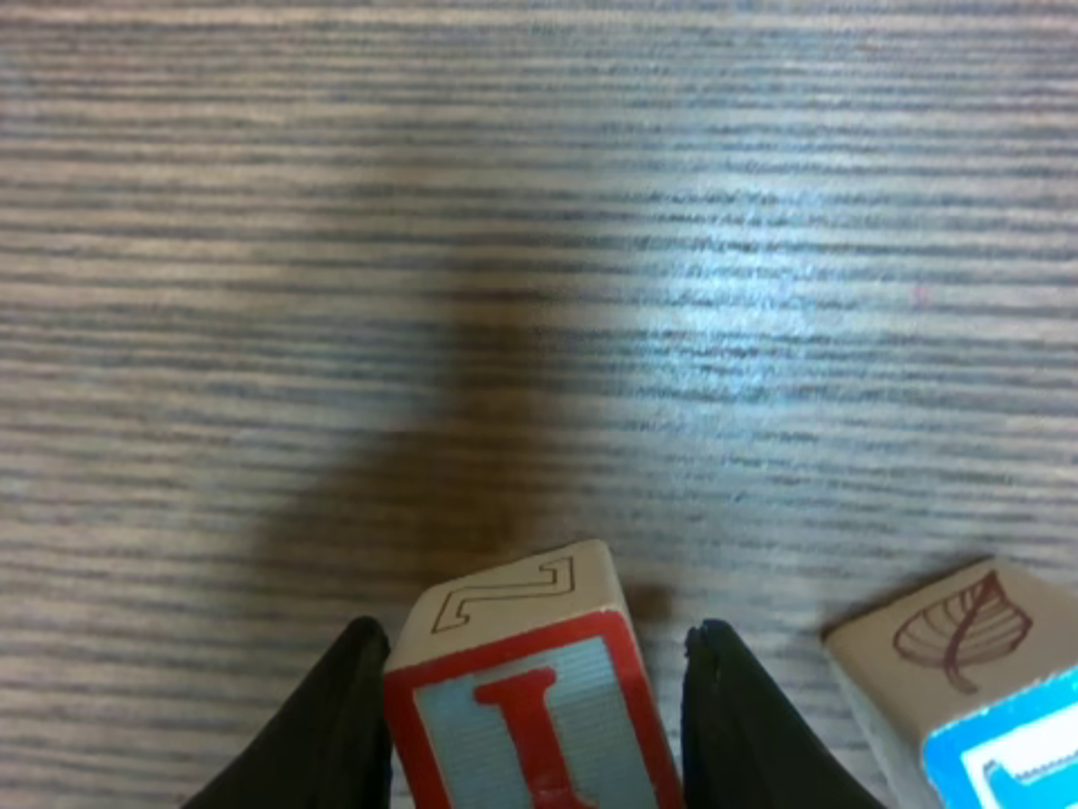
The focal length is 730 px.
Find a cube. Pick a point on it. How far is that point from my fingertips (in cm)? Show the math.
Where the fingertips would meet: pixel (523, 665), depth ≈ 9.5 cm
Cube: pixel (519, 706), depth ≈ 8.1 cm
Ahead = object depth - fingertip depth = 8.1 - 9.5 = -1.4 cm
Right of the fingertips ≈ 0.0 cm
Down from the fingertips ≈ 0.0 cm
Straight-line distance = √(ahead² + right² + down²) = √((-1.4)² + 0.0² + 0.0²) = 1.4 cm
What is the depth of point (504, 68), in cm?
10.7
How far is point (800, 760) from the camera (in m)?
0.06
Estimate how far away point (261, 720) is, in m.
0.12
